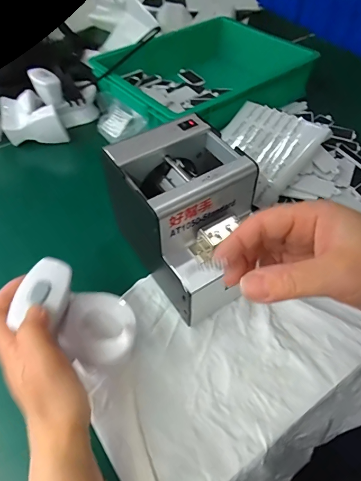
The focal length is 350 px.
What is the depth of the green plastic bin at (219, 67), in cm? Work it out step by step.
Edges: (89, 62), (318, 55)
Real size ≈ 43.6 cm
Size in the image = √((318 - 89)² + (62 - 55)²) = 229 px
Depth = focal length × real size / size in the image = 350 × 43.6 / 229 = 66.6 cm
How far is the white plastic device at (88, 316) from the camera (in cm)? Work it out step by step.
Edges: (19, 285), (133, 344)
Real size ≈ 11.9 cm
Size in the image = √((133 - 19)² + (344 - 285)²) = 128 px
Depth = focal length × real size / size in the image = 350 × 11.9 / 128 = 32.5 cm
